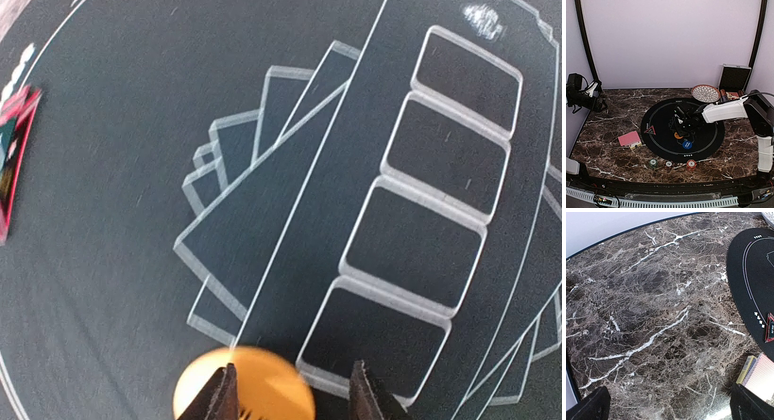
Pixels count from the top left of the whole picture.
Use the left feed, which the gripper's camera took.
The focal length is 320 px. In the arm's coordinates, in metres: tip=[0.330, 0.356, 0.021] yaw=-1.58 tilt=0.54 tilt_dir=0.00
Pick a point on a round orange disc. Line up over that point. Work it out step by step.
Round orange disc: at (266, 404)
Going straight down, the gripper lands at: (294, 381)
Error right in the picture ≈ -0.010 m
Error up in the picture ≈ -0.009 m
Picture right, in the arm's axes = (cos(yaw), sin(yaw)) = (cos(-1.58), sin(-1.58)) = (-0.009, -1.000)
Picture up, in the arm's axes = (-sin(yaw), cos(yaw)) = (1.000, -0.009)
Move = error right × picture right + error up × picture up = -0.010 × (-0.009, -1.000) + (-0.009) × (1.000, -0.009) = (-0.009, 0.010) m
Goal = tip + move = (0.330, 0.356) + (-0.009, 0.010) = (0.321, 0.366) m
Length of the move = √((-0.009)² + 0.010²) = 0.013 m
Lined up to begin with (within 0.02 m)? 0.013 < 0.02, so yes
